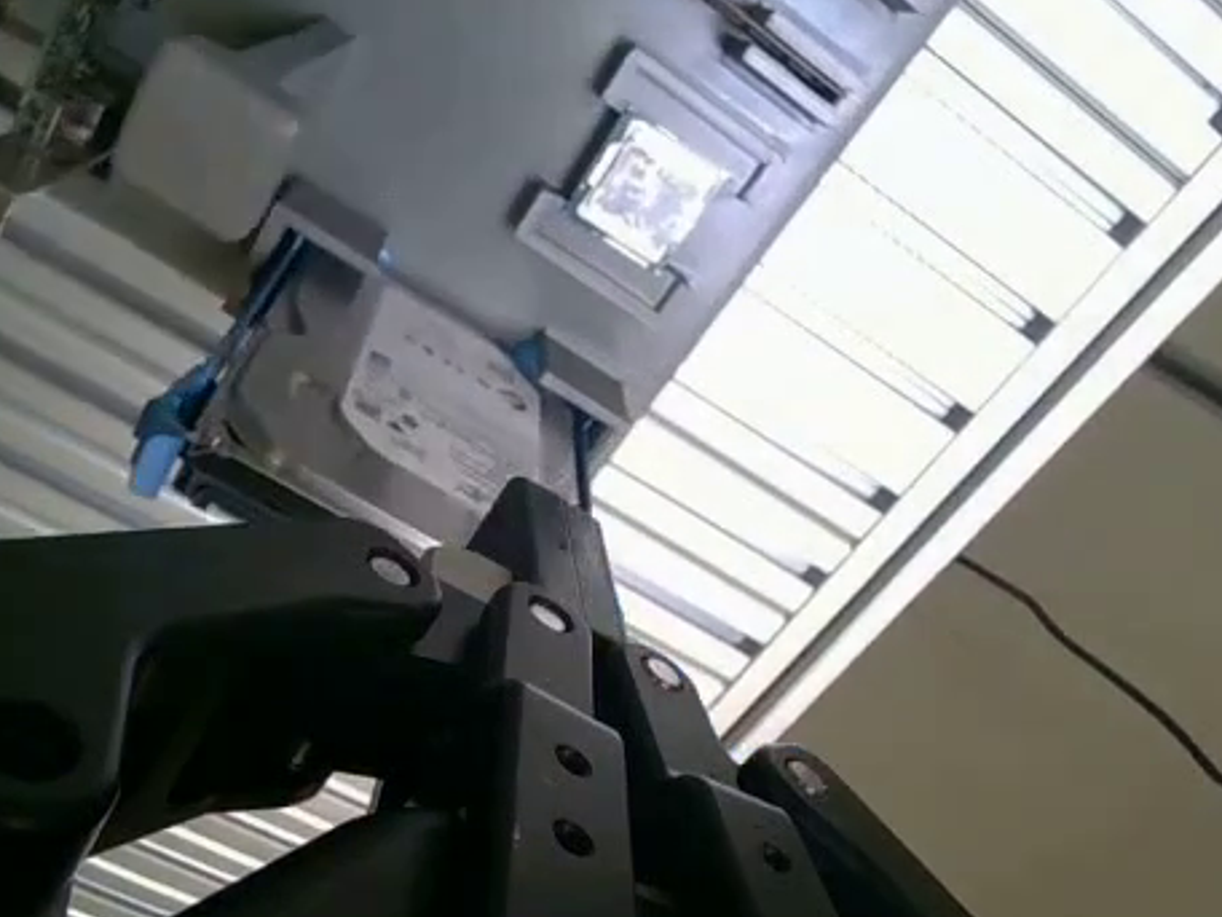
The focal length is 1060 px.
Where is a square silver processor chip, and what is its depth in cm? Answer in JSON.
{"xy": [647, 194], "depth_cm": 32.2}
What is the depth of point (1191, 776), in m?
1.466
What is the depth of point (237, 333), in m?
0.257
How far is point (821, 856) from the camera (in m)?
0.106
